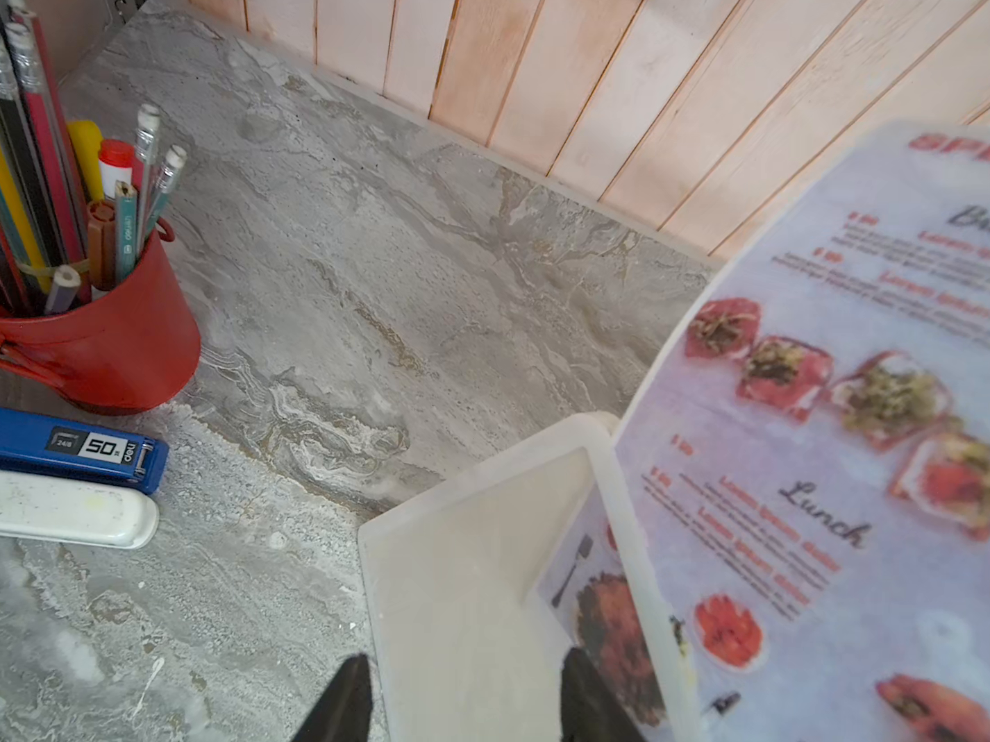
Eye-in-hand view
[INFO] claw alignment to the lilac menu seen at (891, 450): 10.1 cm to the right, 2.9 cm up
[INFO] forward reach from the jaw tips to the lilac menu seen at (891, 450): 3.2 cm
